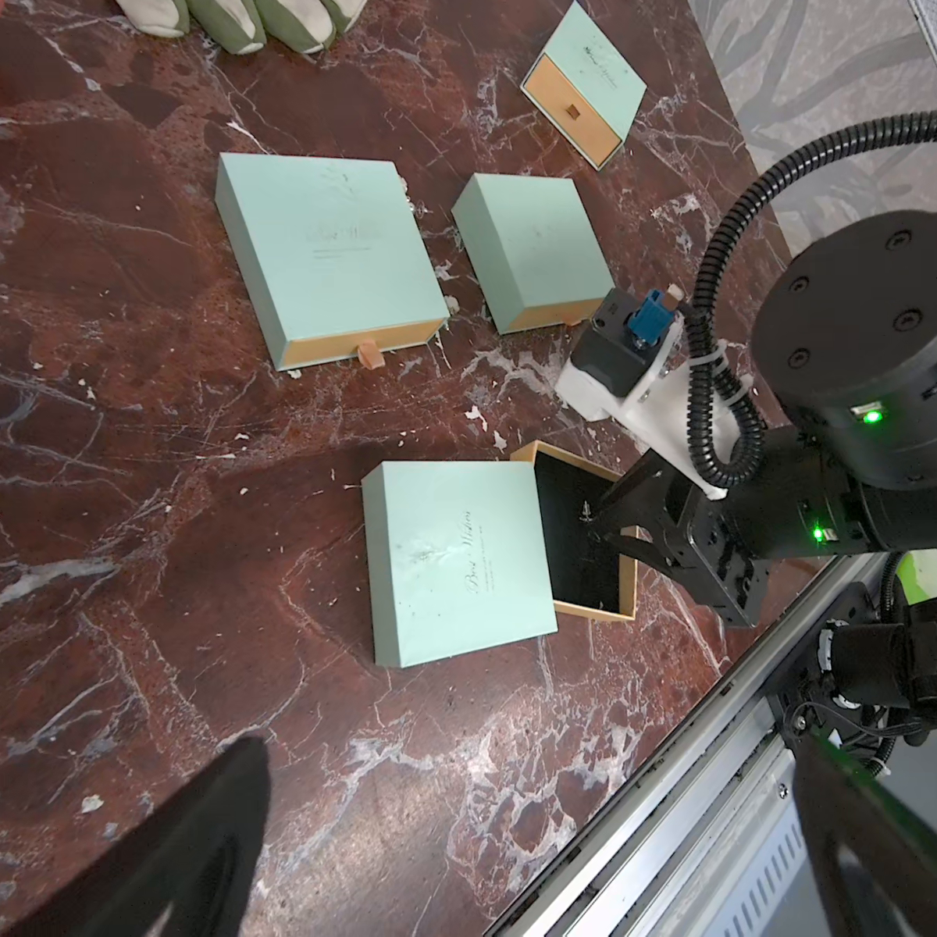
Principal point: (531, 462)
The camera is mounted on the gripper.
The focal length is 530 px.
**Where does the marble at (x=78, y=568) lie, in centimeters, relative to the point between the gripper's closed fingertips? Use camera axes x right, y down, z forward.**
[-18.5, -1.2, 11.9]

